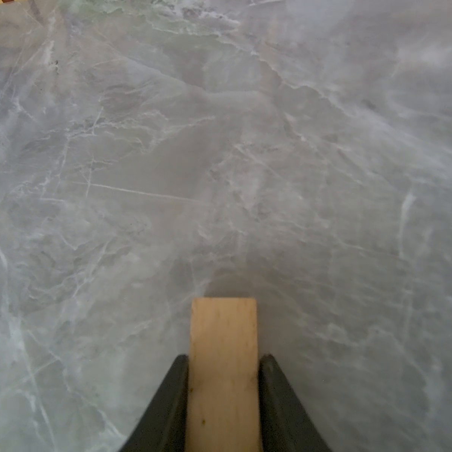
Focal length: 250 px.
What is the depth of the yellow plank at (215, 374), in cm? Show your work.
True size ≈ 2.3 cm
Endpoints: (188, 374), (257, 374)
Apparent size = 257 − 188 = 69 px
Depth = focal length × true size ÷ apparent size = 250 × 2.3 ÷ 69 = 8.3 cm
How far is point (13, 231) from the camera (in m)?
0.15
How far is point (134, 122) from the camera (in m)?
0.15
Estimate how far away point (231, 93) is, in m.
0.15
